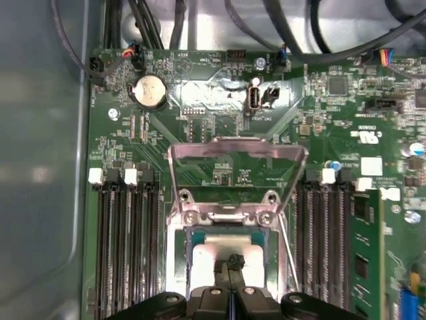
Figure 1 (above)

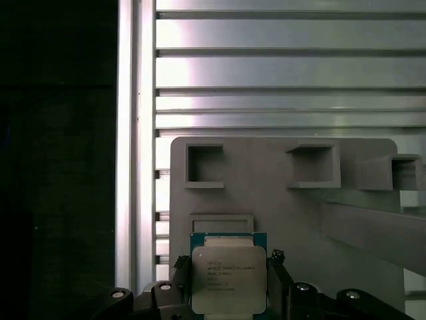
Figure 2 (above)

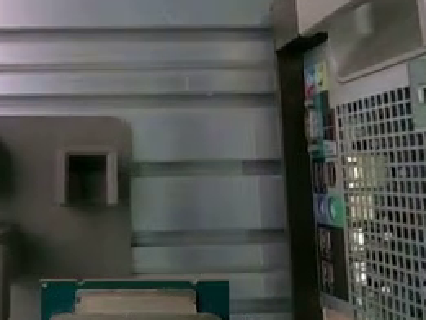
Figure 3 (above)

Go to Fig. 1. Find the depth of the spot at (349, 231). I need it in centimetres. 16.4 cm.
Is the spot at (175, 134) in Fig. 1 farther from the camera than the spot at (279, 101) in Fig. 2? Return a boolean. False
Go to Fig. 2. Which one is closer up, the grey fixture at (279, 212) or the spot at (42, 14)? The grey fixture at (279, 212).
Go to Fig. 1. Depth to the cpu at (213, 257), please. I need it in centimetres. 16.0 cm.
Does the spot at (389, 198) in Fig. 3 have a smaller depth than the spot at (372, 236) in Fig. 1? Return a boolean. False
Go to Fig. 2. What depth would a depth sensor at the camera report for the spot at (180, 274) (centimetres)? 13.5 cm.
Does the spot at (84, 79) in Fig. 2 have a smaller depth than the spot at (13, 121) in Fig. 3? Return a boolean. False
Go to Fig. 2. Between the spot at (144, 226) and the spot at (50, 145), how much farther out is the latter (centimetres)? 83.6 cm.
